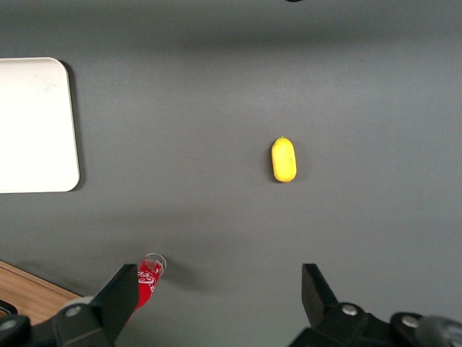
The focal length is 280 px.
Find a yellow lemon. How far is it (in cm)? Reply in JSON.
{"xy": [283, 160], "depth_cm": 52.7}
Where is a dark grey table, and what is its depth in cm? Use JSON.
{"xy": [216, 93], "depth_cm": 55.7}
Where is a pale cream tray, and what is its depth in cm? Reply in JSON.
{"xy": [35, 122], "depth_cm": 56.3}
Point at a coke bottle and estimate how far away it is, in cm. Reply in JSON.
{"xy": [149, 280], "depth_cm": 52.6}
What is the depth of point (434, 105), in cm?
56.1
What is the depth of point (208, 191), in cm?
58.7
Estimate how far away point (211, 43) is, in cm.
54.2
